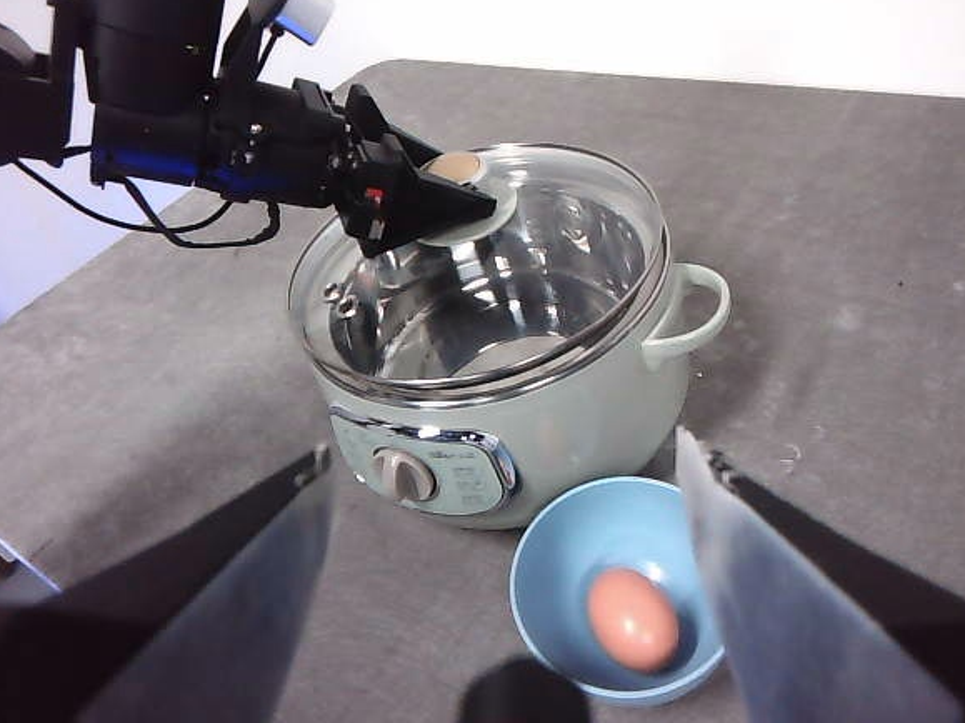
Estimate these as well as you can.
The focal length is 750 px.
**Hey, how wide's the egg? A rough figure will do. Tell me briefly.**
Approximately 5 centimeters.

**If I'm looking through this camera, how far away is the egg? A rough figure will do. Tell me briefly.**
39 centimeters from the camera.

